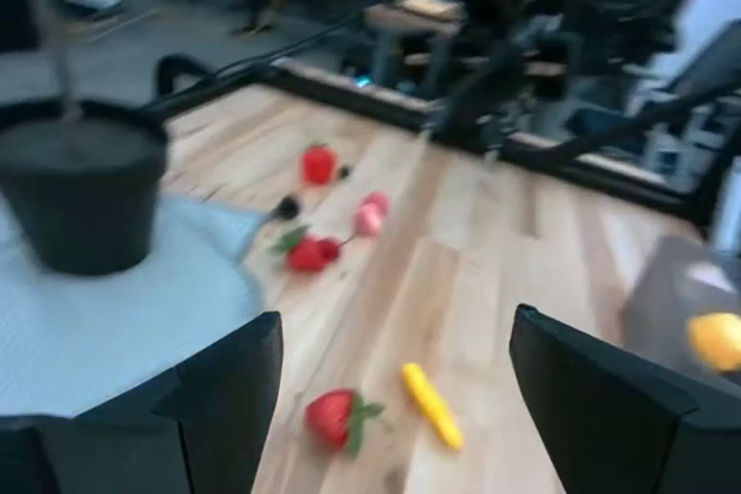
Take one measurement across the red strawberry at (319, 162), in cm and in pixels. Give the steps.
Actual size ~ 4.5 cm
Endpoints: (319, 144), (319, 183)
Size in pixels = 183 - 144 = 39 px
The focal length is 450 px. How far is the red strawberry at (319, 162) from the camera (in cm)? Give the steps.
Depth = focal length * actual size / size in pixels = 450 * 4.5 / 39 = 51.9 cm
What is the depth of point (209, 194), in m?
0.45
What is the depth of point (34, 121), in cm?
31.9
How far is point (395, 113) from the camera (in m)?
0.74
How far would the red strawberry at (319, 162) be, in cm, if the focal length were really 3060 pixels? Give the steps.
Depth = focal length * actual size / size in pixels = 3060 * 4.5 / 39 = 353.1 cm
